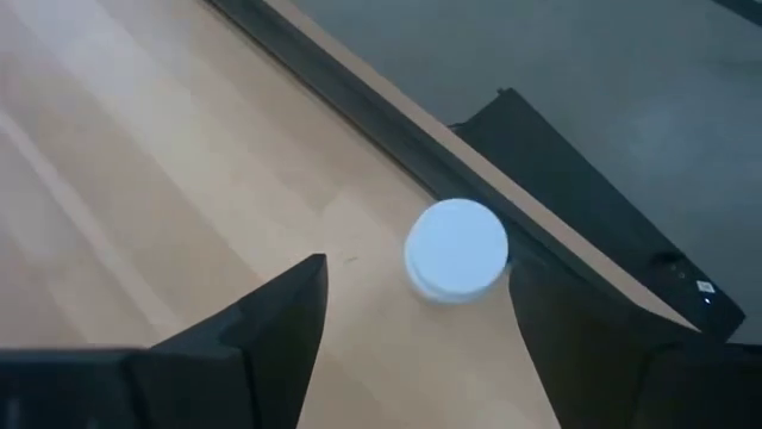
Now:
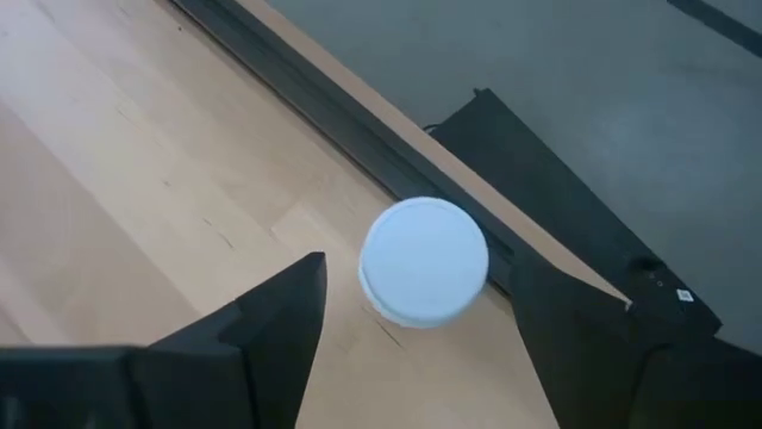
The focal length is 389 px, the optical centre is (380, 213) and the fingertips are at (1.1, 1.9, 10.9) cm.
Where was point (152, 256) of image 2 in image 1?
[224, 232]
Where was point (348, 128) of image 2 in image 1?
[386, 128]
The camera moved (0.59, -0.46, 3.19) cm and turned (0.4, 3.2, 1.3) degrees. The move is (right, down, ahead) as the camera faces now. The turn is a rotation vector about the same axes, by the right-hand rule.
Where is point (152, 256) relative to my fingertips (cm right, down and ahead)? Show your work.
In image 1: (224, 232)
Lens distortion: small
Corrected for the turn = (224, 232) rotated by (-0.4, -3.2, -1.3) degrees = (199, 239)
Shift in x = 199 - 152 = 47 px
Pixels from centre = 199 - 380 = -181 px
Depth = (focal length * move right - pixels from centre * move ahead) / shift = (389 * 0.59 - (-181) * 3.19) / 47 = (229.51 - (-577.39)) / 47 = 806.9 / 47 = 17.2 cm
Right of the camera = (x - centre x) * depth / focal length = (152 - 380) * 17.2 / 389 = -10.1 cm
Down from the camera = (y - centre y) * depth / focal length = (256 - 213) * 17.2 / 389 = 1.9 cm
From the fingertips = (right, down, depth) - fingertips = (-10.1, 1.9, 17.2) - (1.1, 1.9, 10.9) = (-11.2, 0.0, 6.3) cm
Is that point where the fingertips would close? no
